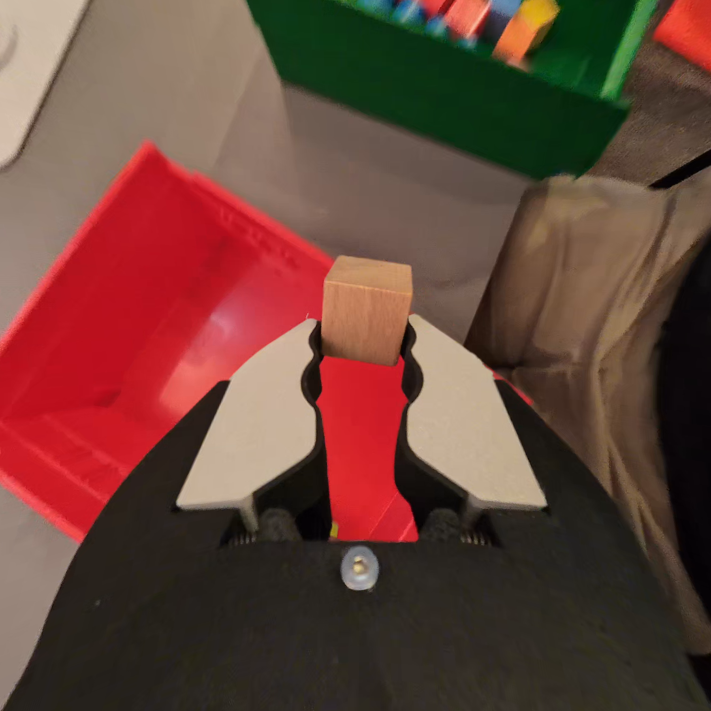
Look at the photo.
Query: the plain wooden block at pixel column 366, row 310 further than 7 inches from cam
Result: No.
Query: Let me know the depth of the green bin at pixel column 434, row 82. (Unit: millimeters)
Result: Roughly 226 millimeters.
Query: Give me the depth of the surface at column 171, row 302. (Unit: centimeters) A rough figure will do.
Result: Somewhere near 29 centimeters.
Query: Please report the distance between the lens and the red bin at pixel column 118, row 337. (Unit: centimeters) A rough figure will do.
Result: Roughly 26 centimeters.
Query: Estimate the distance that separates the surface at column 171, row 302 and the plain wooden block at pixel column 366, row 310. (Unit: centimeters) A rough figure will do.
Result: Best guess: 25 centimeters.
